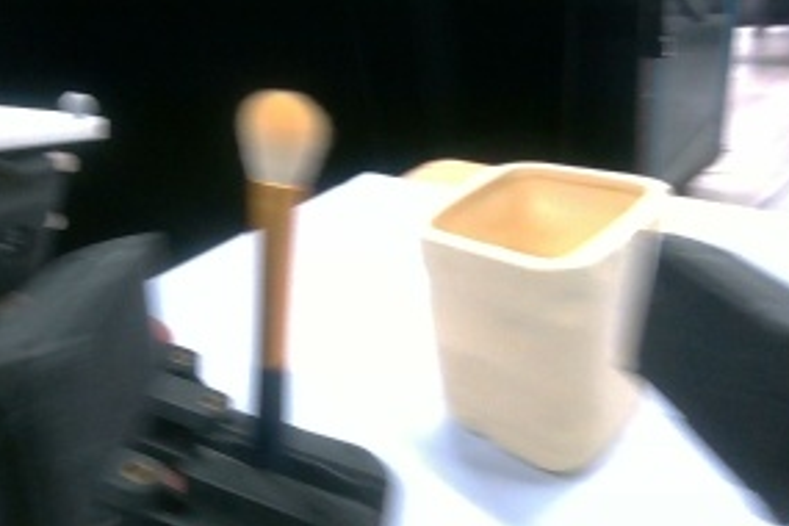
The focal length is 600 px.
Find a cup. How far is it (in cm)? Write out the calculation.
Location: (538, 236)
Edges: (510, 450), (553, 163)
Span in pixels = √((553 - 510)² + (450 - 163)²) = 290 px
Actual span ≈ 13.2 cm
Distance = focal length · actual span / span in pixels = 600 · 13.2 / 290 = 27.3 cm
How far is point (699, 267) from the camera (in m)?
0.081
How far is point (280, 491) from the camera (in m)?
0.116
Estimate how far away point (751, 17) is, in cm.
290.8
